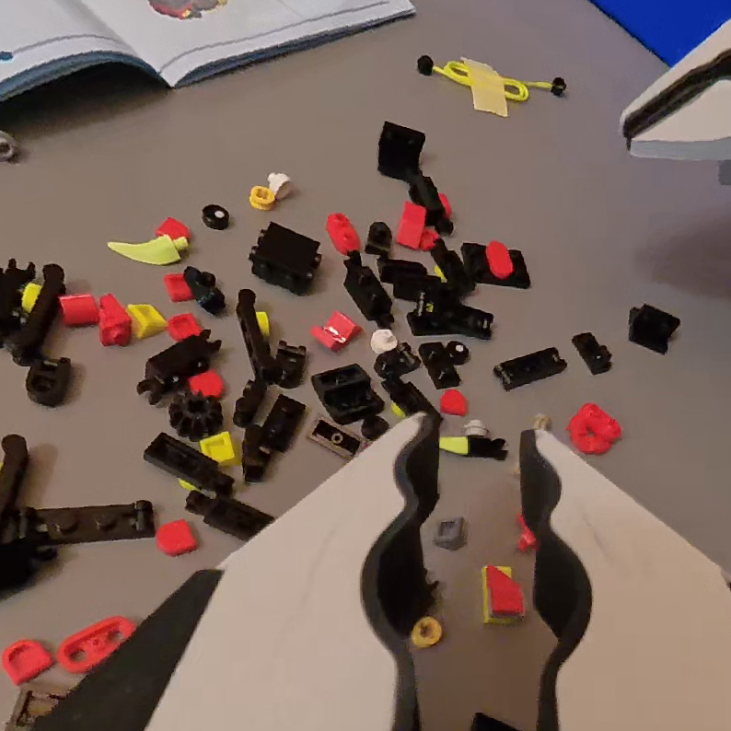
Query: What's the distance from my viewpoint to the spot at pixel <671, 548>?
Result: 9.2 cm
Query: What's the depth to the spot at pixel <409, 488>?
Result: 11.2 cm
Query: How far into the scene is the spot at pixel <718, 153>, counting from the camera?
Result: 21.6 cm
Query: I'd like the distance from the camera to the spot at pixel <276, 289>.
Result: 24.8 cm
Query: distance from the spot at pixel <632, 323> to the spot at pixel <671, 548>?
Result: 20.1 cm
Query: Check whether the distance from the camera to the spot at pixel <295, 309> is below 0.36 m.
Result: yes
